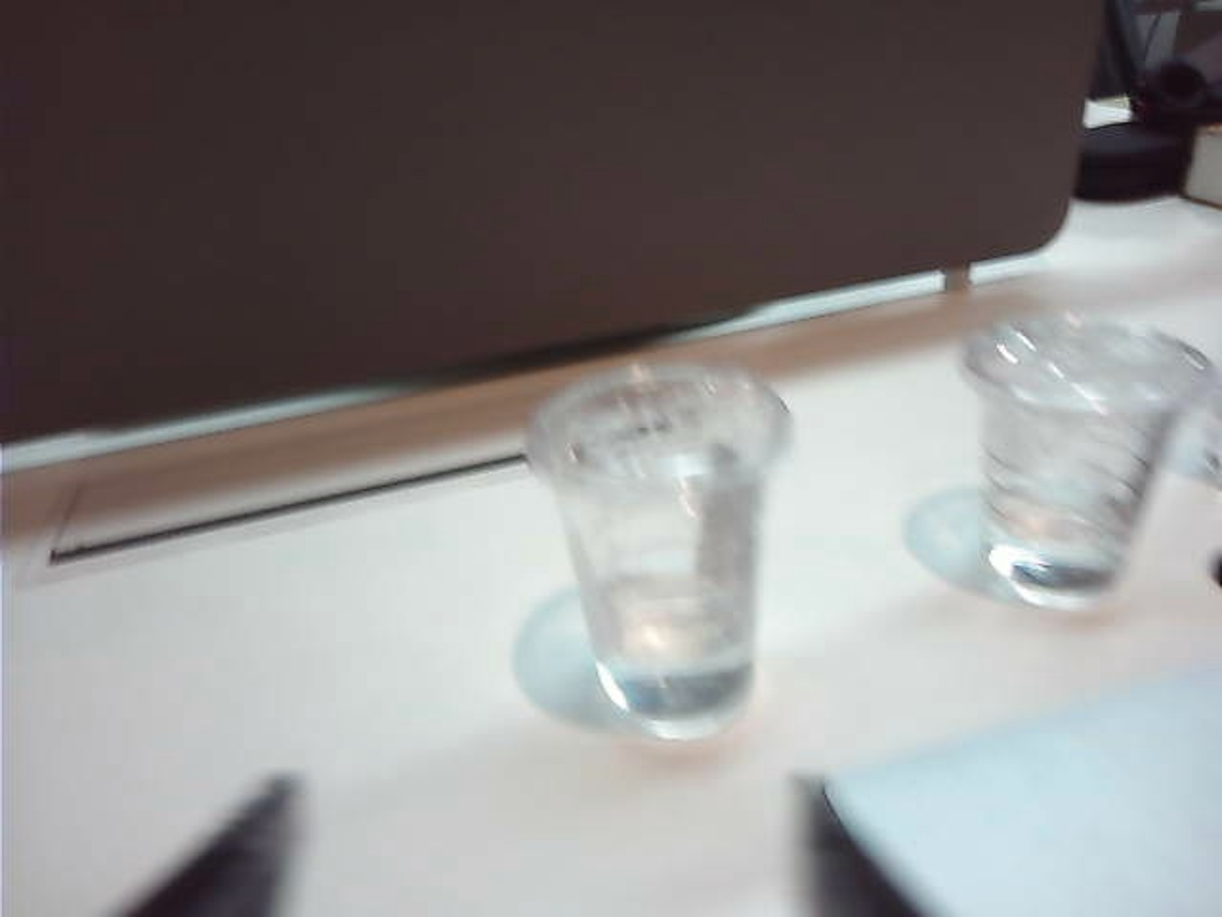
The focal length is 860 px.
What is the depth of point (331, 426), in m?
0.623
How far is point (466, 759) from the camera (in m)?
0.344
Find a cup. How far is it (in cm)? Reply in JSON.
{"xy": [659, 545], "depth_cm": 29.9}
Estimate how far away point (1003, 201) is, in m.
0.721
